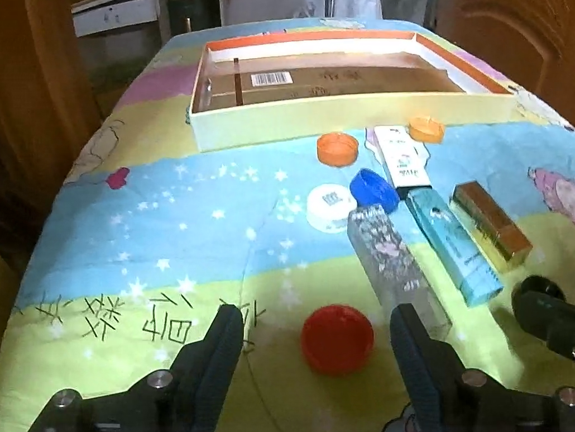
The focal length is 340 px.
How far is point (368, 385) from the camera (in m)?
0.131
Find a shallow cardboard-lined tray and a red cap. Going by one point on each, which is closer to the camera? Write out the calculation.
Shallow cardboard-lined tray: pixel (349, 113), depth ≈ 25.9 cm
Red cap: pixel (338, 338), depth ≈ 14.0 cm
Compare the depths: 14.0 < 25.9
Answer: red cap
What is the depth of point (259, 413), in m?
0.121
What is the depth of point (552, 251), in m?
0.181
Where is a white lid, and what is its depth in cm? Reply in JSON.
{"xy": [330, 200], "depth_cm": 19.7}
